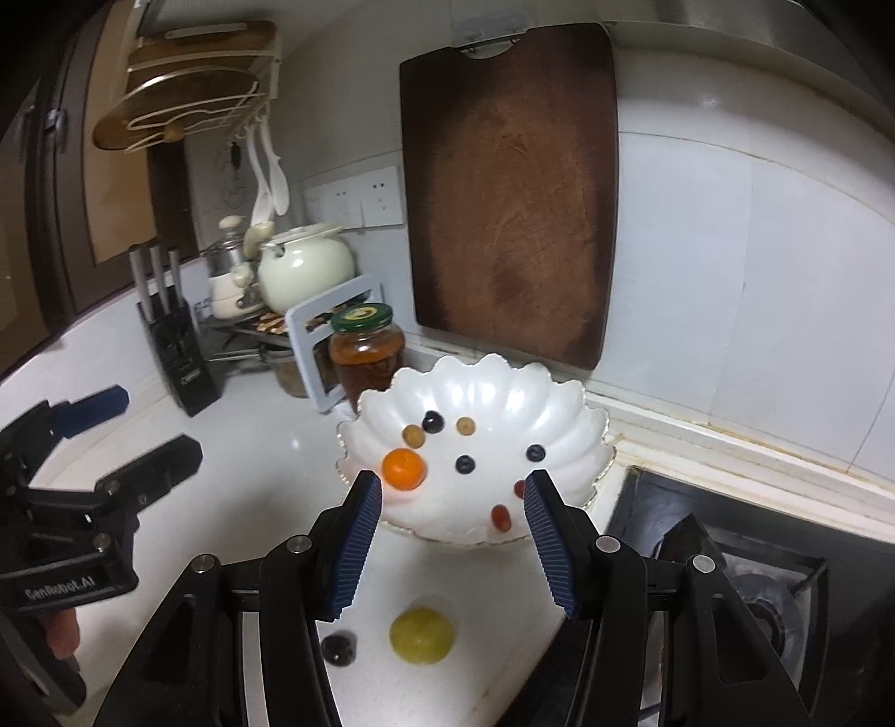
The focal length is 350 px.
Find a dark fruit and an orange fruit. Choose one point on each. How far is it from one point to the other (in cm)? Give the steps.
Dark fruit: at (337, 649), depth ~ 19.3 cm
Orange fruit: at (403, 468), depth ~ 33.6 cm
Difference in the image plane ~ 12.2 cm
Depth difference = 33.6 - 19.3 = 14.3 cm
Straight-line distance = sqrt(difference in the image plane**2 + depth difference**2) = sqrt(12.2**2 + 14.3**2) = 18.8 cm
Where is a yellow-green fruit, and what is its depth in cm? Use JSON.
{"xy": [421, 636], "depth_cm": 19.1}
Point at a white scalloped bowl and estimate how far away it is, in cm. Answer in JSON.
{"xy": [504, 386], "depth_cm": 44.8}
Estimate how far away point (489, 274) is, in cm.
38.9
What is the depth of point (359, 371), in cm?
41.8
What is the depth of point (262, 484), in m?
0.374
